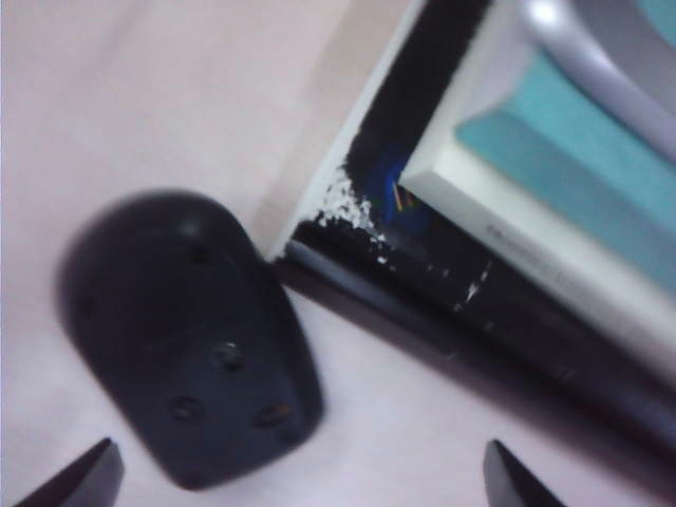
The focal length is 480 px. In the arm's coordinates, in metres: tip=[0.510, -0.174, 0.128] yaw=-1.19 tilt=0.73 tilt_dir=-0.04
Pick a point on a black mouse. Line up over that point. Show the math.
Black mouse: at (174, 311)
Going straight down, the gripper lands at: (254, 405)
Offset right in the image ≈ -0.025 m
Offset up in the image ≈ 0.027 m
Image right, in the arm's axes = (cos(yaw), sin(yaw)) = (cos(-1.19), sin(-1.19)) = (0.372, -0.928)
Image up, in the arm's axes = (-sin(yaw), cos(yaw)) = (0.928, 0.372)
Move = offset right * image right + offset up * image up = -0.025 * (0.372, -0.928) + 0.027 * (0.928, 0.372) = (0.016, 0.033) m
Goal = tip + move = (0.510, -0.174) + (0.016, 0.033) = (0.526, -0.141) m
Distance to move = sqrt(0.016^2 + 0.033^2) = 0.037 m
Lined up to begin with (within 0.02 m)? 0.037 >= 0.02, so no
